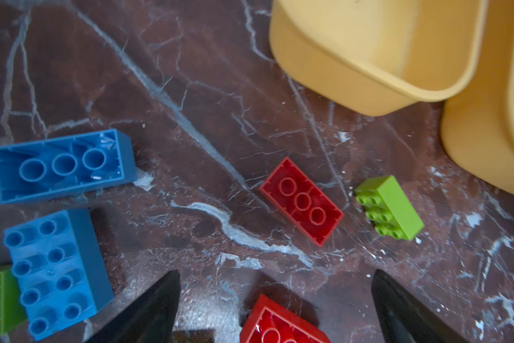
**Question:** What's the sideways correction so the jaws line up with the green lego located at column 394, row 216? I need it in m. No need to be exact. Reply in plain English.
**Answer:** Taken left-right from the claw, the green lego located at column 394, row 216 is located 0.10 metres to the right.

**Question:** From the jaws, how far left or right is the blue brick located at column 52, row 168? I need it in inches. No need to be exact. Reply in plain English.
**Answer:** The off-center distance of the blue brick located at column 52, row 168 from the gripper centerline is 6 inches to the left.

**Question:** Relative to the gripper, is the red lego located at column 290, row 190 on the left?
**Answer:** No

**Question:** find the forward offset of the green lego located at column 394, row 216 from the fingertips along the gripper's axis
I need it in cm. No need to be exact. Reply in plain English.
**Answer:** The approach-axis offset between the TCP and the green lego located at column 394, row 216 is 6 centimetres.

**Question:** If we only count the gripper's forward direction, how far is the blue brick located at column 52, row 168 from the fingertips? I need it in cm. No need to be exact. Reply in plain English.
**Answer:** Looking down the gripper's axis, the fingertips are behind the blue brick located at column 52, row 168 by 5 centimetres.

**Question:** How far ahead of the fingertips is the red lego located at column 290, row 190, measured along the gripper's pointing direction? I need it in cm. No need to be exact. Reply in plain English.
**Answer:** In the gripper's forward direction, the gap from the tips to the red lego located at column 290, row 190 measures 7 centimetres.

